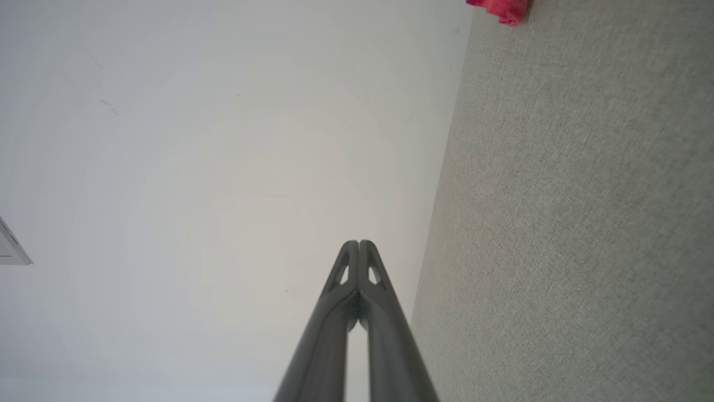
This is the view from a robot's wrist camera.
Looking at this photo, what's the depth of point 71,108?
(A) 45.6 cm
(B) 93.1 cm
(A)
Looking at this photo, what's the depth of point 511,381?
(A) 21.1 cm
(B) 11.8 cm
(A)
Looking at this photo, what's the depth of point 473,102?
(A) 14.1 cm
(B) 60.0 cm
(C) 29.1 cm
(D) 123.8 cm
(C)
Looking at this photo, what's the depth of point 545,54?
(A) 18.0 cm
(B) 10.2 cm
(A)
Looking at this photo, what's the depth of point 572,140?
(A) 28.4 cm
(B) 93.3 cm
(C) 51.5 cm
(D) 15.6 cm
(D)
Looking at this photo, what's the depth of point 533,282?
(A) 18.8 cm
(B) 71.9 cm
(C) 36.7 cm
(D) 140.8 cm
(A)
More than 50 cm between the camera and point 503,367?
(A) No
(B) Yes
(A)
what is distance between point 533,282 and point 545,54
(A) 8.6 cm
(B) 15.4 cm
(B)
